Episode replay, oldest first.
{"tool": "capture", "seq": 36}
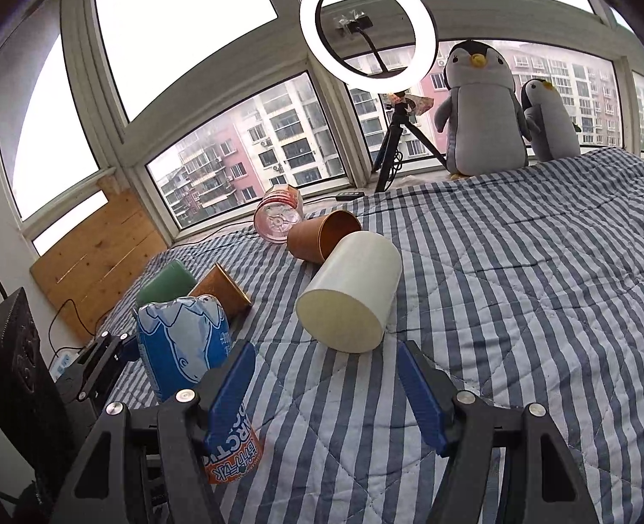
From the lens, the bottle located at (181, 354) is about 127 mm away.
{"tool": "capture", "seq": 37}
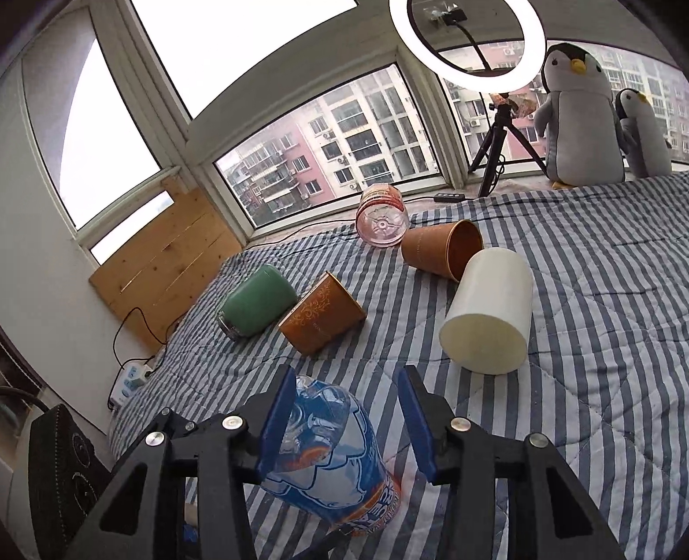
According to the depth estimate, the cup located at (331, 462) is 100 mm from the camera.
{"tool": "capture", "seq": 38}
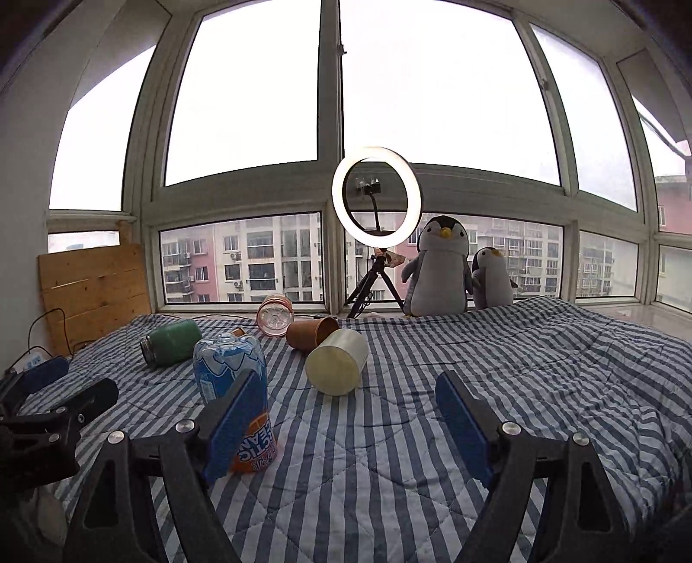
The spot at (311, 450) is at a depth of 240 mm.
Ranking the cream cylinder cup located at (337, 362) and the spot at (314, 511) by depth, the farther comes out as the cream cylinder cup located at (337, 362).
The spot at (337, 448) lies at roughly 244 mm from the camera.
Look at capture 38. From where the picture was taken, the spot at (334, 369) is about 345 mm away.
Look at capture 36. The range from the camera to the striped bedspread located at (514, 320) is 174 mm.
